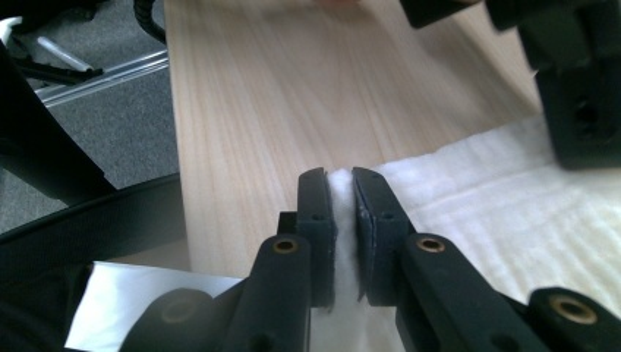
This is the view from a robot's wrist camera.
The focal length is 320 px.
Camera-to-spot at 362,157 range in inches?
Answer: approx. 5.1 in
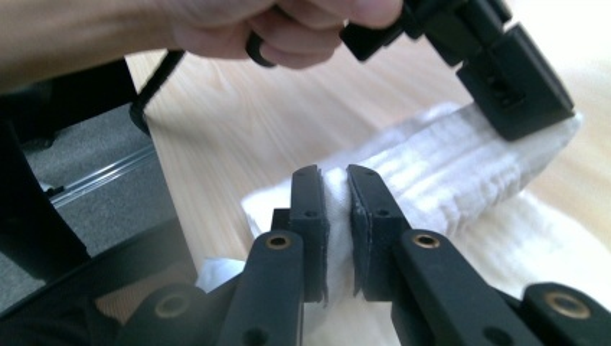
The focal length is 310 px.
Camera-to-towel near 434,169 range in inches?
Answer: approx. 4.6 in
